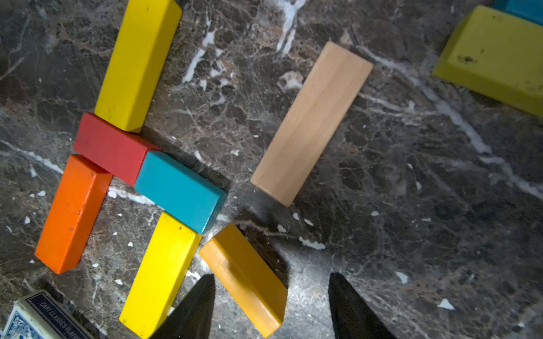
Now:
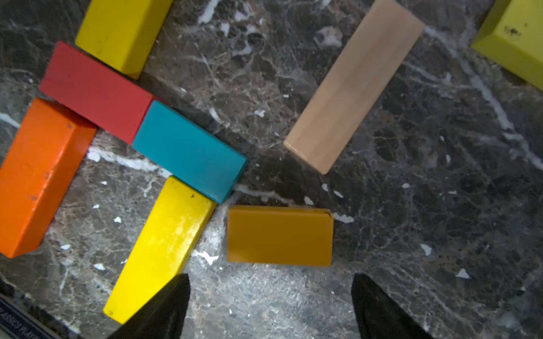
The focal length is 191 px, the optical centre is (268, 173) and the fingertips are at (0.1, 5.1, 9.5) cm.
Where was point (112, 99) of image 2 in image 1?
[119, 153]
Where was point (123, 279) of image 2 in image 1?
[132, 294]
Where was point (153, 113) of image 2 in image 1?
[148, 162]
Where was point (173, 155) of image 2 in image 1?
[164, 194]
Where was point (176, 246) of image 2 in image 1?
[170, 269]
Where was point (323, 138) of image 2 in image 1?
[283, 174]
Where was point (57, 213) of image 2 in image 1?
[89, 239]
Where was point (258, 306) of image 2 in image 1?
[242, 323]
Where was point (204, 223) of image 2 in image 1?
[192, 249]
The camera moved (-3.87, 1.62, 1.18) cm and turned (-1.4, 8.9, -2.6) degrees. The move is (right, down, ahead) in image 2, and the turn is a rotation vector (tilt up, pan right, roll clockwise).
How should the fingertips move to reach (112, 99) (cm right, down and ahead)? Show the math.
Same point in image 1: (119, 153)
Lens distortion: small
Without the rotation = (119, 153) rotated by (1.4, -8.9, 2.6) degrees = (65, 136)
Shift in x = 65 - 112 = -47 px
Pixels from centre = 65 - 268 = -203 px
Depth = (focal length · move right - pixels from centre · move ahead) / shift = (191 · (-3.87) - (-203) · 1.18) / (-47) = (-739.17 - (-239.54)) / (-47) = -499.63 / (-47) = 10.6 cm
Right of the camera ≈ -8.7 cm
Down from the camera ≈ -3.9 cm
From the fingertips = (right, down, depth) - fingertips = (-8.7, -3.9, 10.6) - (0.1, 5.1, 9.5) = (-8.8, -9.0, 1.1) cm
Is that point where the fingertips would close? no
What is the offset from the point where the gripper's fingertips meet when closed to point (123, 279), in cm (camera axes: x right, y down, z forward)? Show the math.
Same point in image 1: (132, 294)
Lens distortion: small
Without the rotation = (132, 294) rotated by (1.4, -8.9, 2.6) degrees = (78, 296)
Shift in x = 78 - 123 = -45 px
Pixels from centre = 78 - 268 = -190 px
Depth = (focal length · move right - pixels from centre · move ahead) / shift = (191 · (-3.87) - (-190) · 1.18) / (-45) = (-739.17 - (-224.2)) / (-45) = -514.97 / (-45) = 11.4 cm
Right of the camera ≈ -8.7 cm
Down from the camera ≈ 5.9 cm
From the fingertips = (right, down, depth) - fingertips = (-8.7, 5.9, 11.4) - (0.1, 5.1, 9.5) = (-8.8, 0.8, 1.9) cm
Is that point where the fingertips would close? no
